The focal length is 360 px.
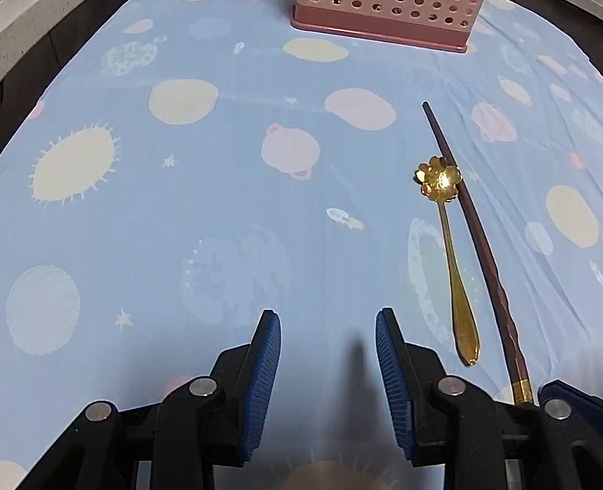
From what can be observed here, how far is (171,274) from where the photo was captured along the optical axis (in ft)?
0.52

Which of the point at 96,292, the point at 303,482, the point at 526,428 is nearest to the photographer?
the point at 526,428

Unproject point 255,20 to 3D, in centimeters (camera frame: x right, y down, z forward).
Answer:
(-4.7, -21.2, 29.3)

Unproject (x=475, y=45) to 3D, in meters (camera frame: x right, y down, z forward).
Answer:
(0.189, -0.219, 0.319)

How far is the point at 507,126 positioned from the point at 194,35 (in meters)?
0.28

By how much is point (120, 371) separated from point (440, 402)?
0.412 feet

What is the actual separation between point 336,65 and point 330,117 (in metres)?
0.07

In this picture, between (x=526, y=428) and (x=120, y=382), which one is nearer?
(x=526, y=428)

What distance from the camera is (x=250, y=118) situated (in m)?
0.22

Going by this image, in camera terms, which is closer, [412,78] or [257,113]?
[257,113]

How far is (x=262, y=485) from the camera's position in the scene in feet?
0.38

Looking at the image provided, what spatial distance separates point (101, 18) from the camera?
0.35m

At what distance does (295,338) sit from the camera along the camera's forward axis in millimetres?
149

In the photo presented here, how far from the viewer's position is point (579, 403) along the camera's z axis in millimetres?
115

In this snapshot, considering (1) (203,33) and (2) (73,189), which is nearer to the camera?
(2) (73,189)

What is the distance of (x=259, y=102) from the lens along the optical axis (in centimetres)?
22.5

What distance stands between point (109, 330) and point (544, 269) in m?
0.23

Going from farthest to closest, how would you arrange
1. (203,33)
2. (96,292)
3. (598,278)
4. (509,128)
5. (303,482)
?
(203,33) → (509,128) → (598,278) → (96,292) → (303,482)

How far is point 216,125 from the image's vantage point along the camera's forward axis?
211 mm

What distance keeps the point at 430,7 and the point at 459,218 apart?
22.0 centimetres

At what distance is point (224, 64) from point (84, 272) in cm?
18.4

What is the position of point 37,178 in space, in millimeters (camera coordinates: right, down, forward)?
(-169, -39, 181)

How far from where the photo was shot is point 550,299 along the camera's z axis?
0.17 m
